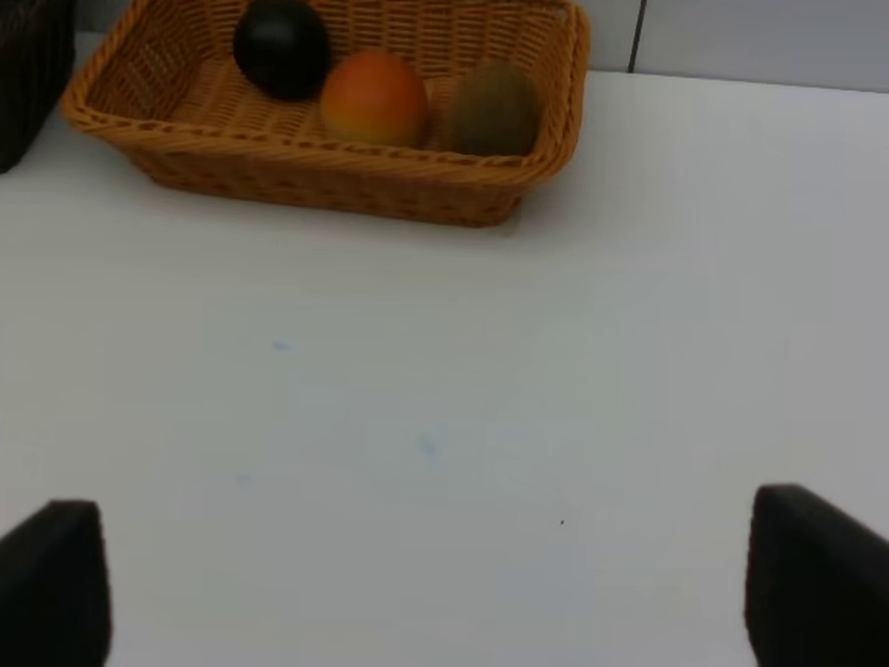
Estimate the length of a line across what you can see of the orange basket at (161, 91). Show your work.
Real span ≈ 29.5 cm
Opposite edges: (78, 72), (580, 114)
Apparent span = √((580 − 78)² + (114 − 72)²) = 504 px
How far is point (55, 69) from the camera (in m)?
0.626
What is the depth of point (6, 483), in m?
0.435
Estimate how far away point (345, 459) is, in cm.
44.3
